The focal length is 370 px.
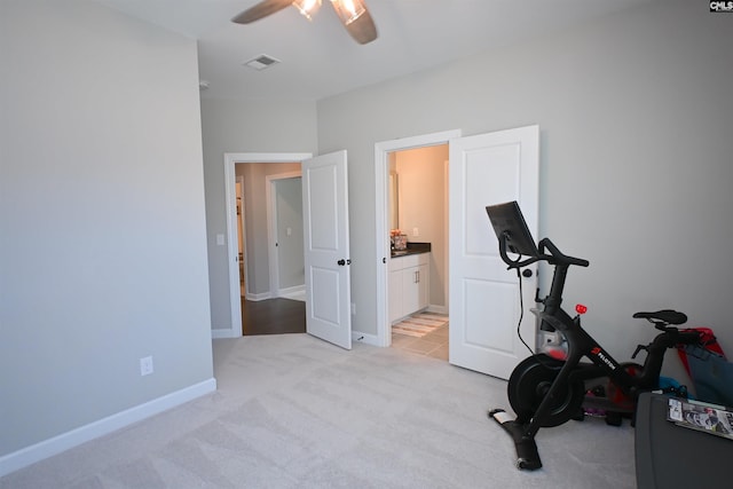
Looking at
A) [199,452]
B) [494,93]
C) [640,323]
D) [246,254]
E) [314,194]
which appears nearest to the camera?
[199,452]

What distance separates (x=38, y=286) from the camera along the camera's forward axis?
2031mm

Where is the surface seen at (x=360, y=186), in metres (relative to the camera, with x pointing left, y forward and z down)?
(0.07, 3.85, -0.61)

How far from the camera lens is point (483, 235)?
2.97m

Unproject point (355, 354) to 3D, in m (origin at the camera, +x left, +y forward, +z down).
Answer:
(0.11, 3.58, 1.07)

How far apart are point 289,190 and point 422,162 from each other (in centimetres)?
250

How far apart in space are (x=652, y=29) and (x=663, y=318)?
5.87 ft

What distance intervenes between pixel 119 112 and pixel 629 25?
10.8 ft

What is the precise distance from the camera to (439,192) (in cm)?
501

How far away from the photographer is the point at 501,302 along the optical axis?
2.94 meters

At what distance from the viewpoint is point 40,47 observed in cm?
202

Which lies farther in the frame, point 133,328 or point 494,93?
point 494,93

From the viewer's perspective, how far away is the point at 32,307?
2.01 metres

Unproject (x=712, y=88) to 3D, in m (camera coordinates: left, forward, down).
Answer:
(-2.04, 2.17, -0.92)

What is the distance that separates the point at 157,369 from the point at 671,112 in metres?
3.75

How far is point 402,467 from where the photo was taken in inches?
75.9

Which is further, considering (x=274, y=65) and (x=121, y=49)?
(x=274, y=65)

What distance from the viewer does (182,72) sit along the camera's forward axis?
2.61m

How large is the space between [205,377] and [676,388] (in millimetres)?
3135

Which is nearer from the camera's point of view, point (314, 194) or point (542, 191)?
point (542, 191)

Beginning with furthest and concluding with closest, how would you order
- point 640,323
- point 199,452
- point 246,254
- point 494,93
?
point 246,254 > point 494,93 > point 640,323 > point 199,452

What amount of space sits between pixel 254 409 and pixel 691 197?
10.2ft

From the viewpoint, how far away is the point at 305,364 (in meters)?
3.33
